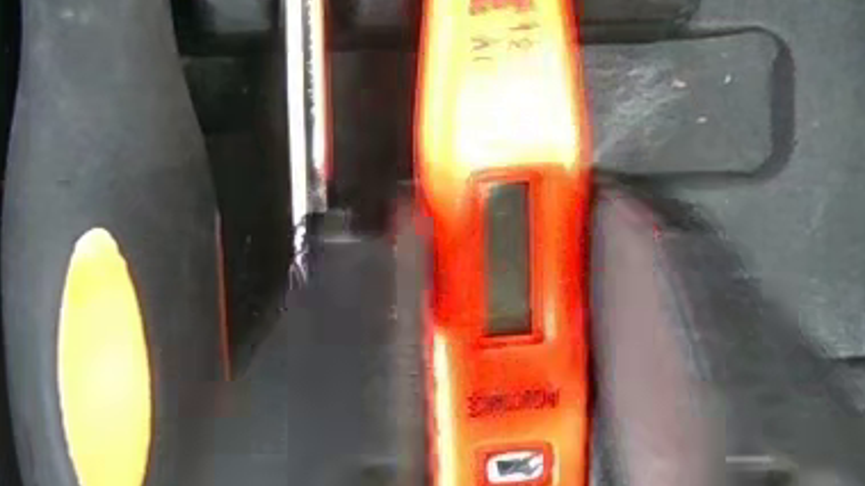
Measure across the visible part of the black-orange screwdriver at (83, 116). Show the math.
Actual size ~ 1.7 cm
Endpoints: (13, 119), (191, 112)
Apparent size = sqrt((191 - 13)**2 + (119 - 112)**2) = 178 px
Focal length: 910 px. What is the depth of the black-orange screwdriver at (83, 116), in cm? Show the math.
Depth = focal length * actual size / apparent size = 910 * 1.7 / 178 = 8.7 cm
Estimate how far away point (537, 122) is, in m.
0.107
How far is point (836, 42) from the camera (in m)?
0.115
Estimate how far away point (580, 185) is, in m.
0.109
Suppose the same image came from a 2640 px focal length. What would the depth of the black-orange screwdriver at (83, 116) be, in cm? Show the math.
Depth = focal length * actual size / apparent size = 2640 * 1.7 / 178 = 25.2 cm
